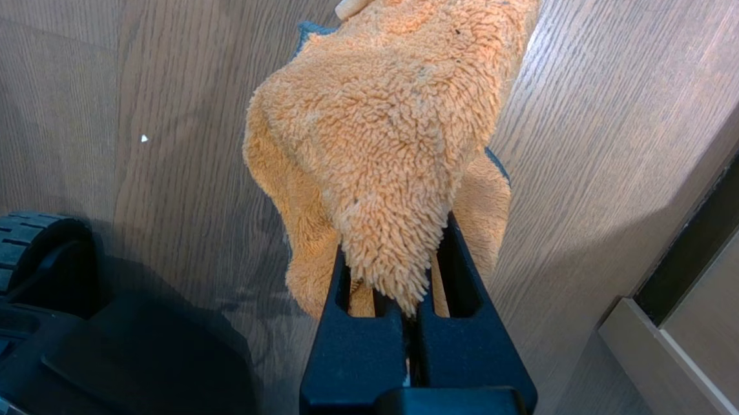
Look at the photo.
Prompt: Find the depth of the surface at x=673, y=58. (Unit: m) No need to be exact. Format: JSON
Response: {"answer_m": 0.40}

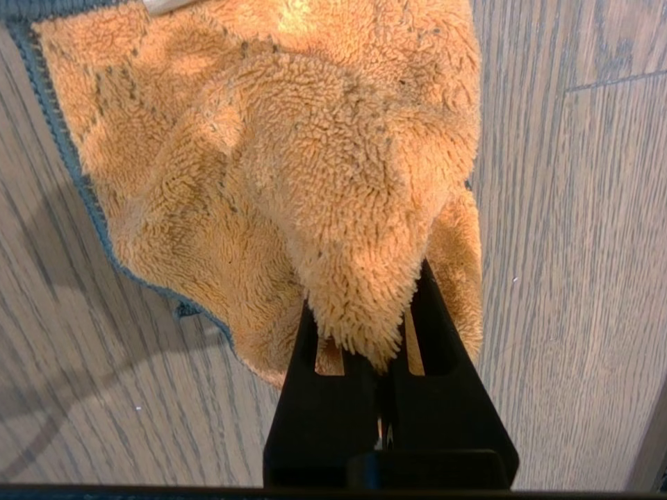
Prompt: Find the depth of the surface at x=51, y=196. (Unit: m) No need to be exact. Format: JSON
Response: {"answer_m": 0.13}

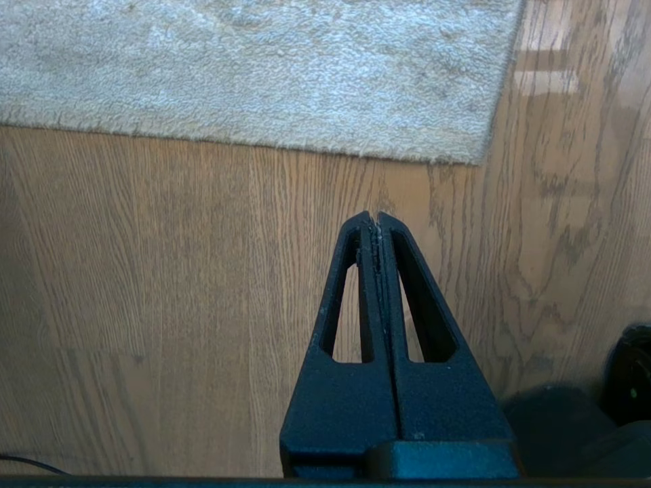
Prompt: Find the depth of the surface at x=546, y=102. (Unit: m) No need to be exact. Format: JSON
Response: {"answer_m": 0.41}

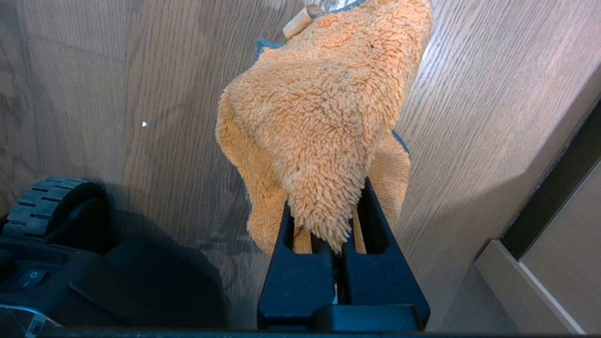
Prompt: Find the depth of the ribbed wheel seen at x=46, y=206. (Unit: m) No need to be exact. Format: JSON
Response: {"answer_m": 0.38}

